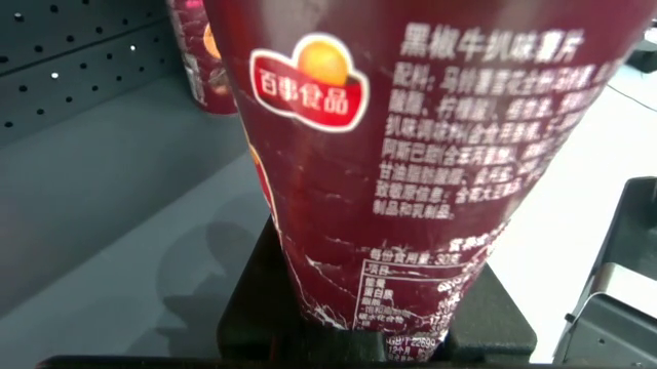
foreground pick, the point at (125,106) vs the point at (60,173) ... The point at (60,173)
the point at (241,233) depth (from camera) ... 25.9 cm
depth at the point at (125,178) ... 27.0 cm
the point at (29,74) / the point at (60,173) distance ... 9.2 cm
